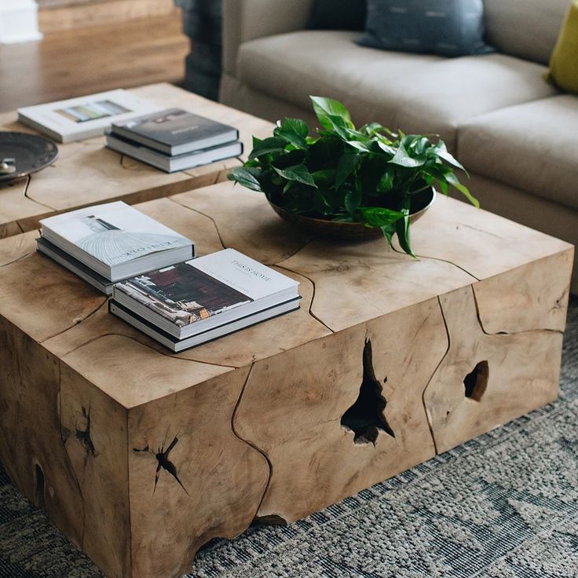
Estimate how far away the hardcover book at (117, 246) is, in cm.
296.8
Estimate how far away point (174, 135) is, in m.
3.652
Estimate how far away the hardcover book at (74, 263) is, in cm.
294.8
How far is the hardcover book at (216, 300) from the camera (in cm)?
277.3
